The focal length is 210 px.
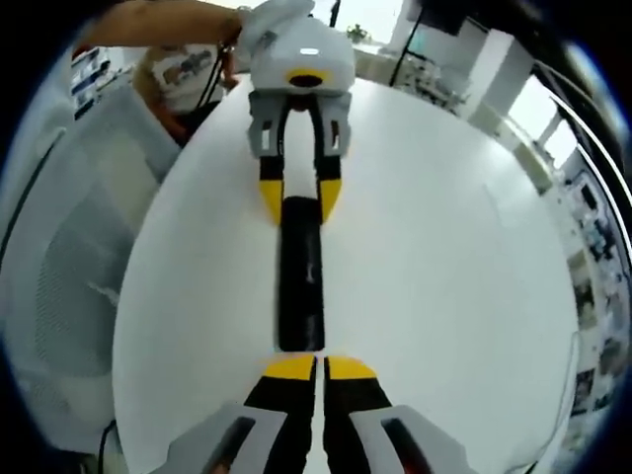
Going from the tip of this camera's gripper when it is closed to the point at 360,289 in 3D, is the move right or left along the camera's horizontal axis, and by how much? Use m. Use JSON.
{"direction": "right", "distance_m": 0.032}

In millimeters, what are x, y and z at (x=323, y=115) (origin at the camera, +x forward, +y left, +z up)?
(155, -5, 122)

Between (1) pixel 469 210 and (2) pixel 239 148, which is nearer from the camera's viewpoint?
(2) pixel 239 148

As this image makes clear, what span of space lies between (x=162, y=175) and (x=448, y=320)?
1.495 ft

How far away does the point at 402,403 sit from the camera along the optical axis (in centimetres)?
15.7

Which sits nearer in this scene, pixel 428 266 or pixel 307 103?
pixel 307 103

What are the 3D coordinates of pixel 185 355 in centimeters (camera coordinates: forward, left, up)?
(14.8, 12.2, -9.3)

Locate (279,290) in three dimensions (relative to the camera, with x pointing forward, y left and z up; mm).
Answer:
(180, 33, -33)

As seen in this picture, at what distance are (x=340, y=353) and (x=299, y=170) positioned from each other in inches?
8.68

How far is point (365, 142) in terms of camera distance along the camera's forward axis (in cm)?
31.2

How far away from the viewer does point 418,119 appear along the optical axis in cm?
41.6

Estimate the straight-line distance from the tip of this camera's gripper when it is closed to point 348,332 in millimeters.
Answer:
60

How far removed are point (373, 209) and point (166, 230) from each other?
250mm

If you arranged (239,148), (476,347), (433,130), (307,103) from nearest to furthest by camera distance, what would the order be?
(307,103) < (476,347) < (239,148) < (433,130)

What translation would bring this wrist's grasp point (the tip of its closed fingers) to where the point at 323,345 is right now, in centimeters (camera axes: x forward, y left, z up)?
(3.6, 0.6, -2.1)

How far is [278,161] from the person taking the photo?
172mm

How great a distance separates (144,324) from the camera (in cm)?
14.9

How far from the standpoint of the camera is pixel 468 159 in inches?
15.12

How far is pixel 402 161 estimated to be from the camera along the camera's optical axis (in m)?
0.307

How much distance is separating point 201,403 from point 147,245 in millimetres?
179

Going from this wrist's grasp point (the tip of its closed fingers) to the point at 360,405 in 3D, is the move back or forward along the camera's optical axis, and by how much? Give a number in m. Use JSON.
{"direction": "back", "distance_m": 0.069}

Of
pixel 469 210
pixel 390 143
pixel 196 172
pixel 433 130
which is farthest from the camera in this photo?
pixel 433 130

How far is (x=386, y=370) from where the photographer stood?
6.73 inches

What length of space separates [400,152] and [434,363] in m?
0.331

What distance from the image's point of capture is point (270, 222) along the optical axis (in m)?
0.218

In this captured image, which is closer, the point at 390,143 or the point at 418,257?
the point at 418,257
